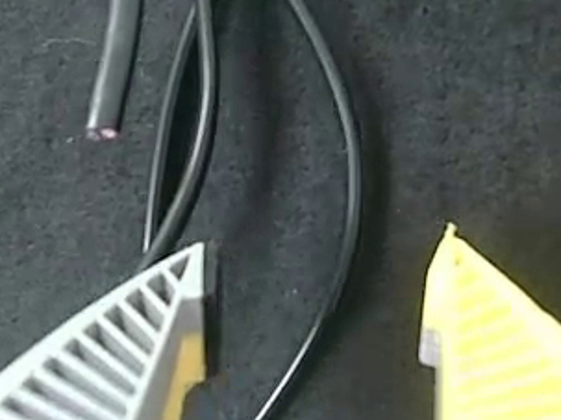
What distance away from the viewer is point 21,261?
16.1cm

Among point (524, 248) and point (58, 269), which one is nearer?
point (524, 248)

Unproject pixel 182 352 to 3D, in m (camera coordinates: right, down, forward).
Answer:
(-0.012, 0.018, 0.107)

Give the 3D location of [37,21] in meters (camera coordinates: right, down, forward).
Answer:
(-0.048, -0.037, 0.164)

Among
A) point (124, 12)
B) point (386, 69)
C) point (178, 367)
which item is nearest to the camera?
point (178, 367)

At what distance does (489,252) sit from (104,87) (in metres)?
0.067

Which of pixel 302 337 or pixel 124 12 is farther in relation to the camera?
pixel 302 337

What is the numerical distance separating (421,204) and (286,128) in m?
0.027

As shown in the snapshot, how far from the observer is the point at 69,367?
0.312ft

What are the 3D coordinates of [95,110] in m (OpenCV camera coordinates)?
(-0.027, -0.014, 0.121)

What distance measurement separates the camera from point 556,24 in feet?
0.457

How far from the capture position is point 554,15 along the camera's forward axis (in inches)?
5.50

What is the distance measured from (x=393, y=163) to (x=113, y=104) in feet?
0.164

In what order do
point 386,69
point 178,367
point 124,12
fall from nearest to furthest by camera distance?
point 178,367 → point 124,12 → point 386,69

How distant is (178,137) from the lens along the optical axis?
154mm

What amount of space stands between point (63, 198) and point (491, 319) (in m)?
0.083

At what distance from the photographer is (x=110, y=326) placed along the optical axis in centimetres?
10.3

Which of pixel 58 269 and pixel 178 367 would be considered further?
pixel 58 269

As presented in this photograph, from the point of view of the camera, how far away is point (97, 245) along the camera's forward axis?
157mm

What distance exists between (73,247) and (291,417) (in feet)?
0.167

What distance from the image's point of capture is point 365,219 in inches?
5.72

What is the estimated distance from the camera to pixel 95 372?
0.312ft

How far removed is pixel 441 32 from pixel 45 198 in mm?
80
